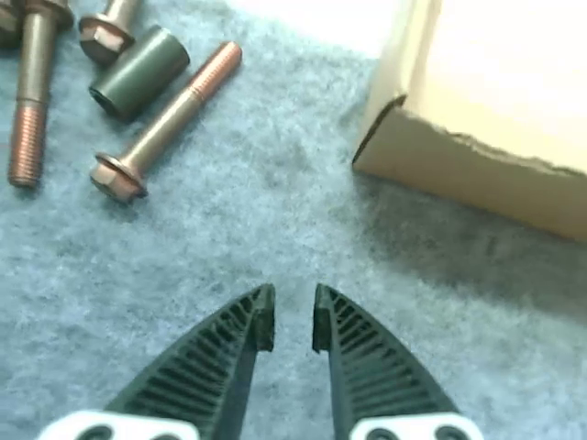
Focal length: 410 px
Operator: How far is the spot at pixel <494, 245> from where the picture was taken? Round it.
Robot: The depth is 16 centimeters.
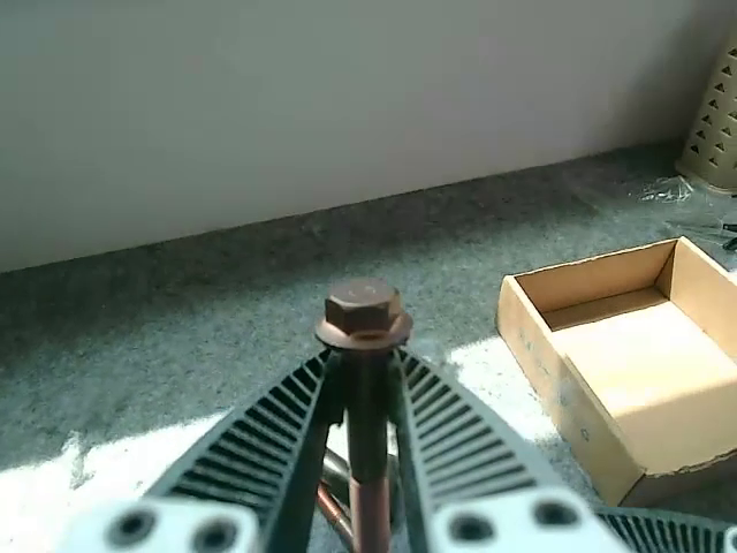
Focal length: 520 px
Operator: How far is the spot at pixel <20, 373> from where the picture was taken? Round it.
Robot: The depth is 37 centimeters.
